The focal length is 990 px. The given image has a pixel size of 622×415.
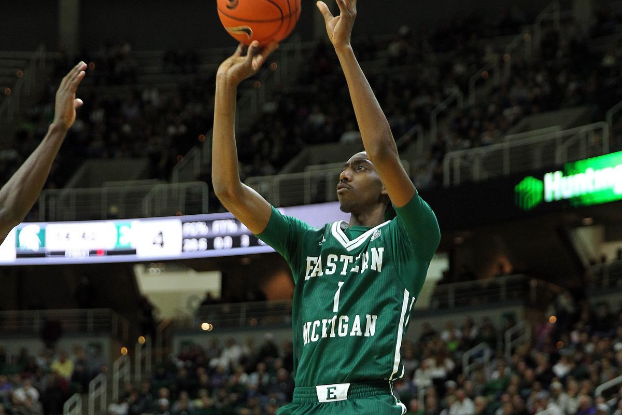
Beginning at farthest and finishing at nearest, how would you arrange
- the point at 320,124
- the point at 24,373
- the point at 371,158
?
the point at 320,124, the point at 24,373, the point at 371,158

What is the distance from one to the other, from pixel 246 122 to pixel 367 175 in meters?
26.2

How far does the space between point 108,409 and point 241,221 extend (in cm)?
1915

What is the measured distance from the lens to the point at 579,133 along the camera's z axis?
19.7m

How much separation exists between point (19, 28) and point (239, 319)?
16.3 meters

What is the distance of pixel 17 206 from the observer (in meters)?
4.04

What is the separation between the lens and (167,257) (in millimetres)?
24047

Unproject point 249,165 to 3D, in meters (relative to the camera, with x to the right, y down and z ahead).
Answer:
(-1.64, -1.11, 26.22)

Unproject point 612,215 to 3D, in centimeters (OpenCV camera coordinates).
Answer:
(642, 16, 2100)

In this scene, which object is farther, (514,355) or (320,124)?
(320,124)

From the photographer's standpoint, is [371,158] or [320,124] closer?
[371,158]

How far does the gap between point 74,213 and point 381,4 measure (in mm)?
14372

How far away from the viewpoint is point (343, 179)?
4.23 m

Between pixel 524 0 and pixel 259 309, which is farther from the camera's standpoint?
pixel 524 0

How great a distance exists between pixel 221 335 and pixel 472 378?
9168 millimetres

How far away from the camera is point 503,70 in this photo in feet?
88.7

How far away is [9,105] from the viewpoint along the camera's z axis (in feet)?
103

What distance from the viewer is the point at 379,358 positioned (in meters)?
3.99

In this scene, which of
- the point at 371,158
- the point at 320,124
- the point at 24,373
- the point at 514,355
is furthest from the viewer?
the point at 320,124

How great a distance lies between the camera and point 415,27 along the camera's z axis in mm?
33031

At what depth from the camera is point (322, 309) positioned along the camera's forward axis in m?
4.10

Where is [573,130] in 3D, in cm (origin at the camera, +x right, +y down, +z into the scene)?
(505, -148, 1902)

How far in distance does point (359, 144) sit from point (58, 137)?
21.8 m
